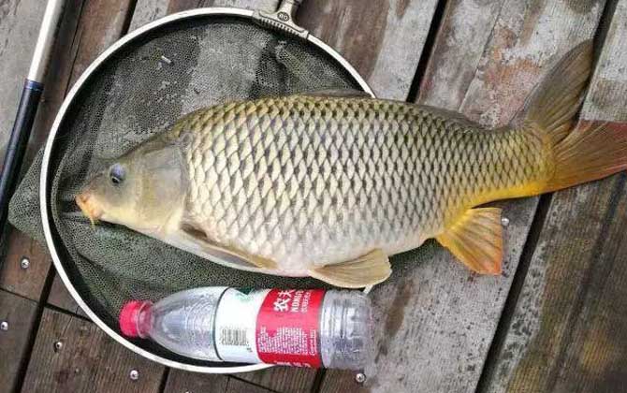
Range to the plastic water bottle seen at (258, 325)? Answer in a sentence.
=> The depth at the plastic water bottle seen at (258, 325) is 832 mm.
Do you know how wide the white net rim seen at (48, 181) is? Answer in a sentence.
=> The width of the white net rim seen at (48, 181) is 330 mm.
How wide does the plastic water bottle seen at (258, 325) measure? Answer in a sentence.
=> The width of the plastic water bottle seen at (258, 325) is 66 mm.
